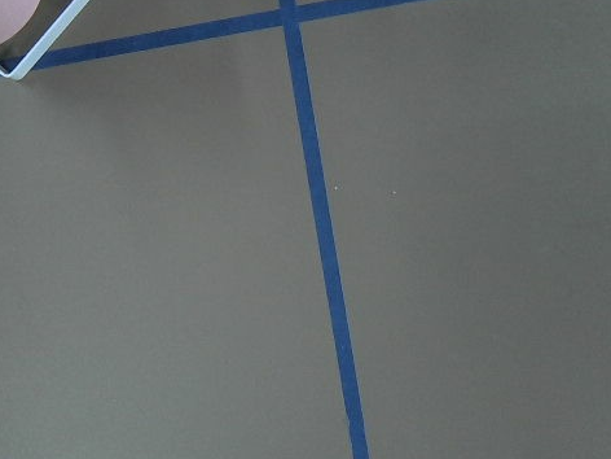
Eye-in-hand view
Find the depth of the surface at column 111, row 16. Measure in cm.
Roughly 35.3 cm from the viewpoint.
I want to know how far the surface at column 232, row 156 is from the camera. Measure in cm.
Roughly 36.5 cm.
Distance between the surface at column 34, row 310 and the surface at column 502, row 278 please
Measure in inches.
Approximately 11.5 in.
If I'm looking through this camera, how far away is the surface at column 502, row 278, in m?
Close to 0.379 m.
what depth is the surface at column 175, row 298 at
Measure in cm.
About 37.4 cm from the camera.
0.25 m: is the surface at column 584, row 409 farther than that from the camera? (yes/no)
Yes
